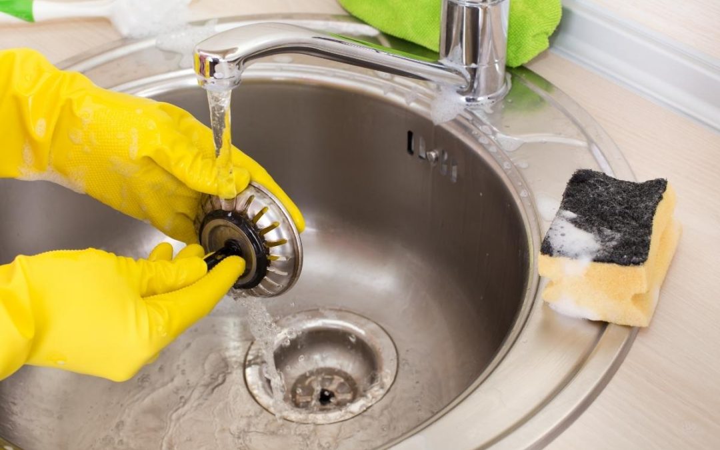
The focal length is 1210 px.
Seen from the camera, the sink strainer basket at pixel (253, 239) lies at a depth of 77.9 cm.
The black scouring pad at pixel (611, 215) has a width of 5.4 cm.
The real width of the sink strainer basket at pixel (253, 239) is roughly 7.8 cm.
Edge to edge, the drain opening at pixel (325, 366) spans 11.7 cm.
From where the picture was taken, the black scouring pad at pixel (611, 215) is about 70.8 cm away.
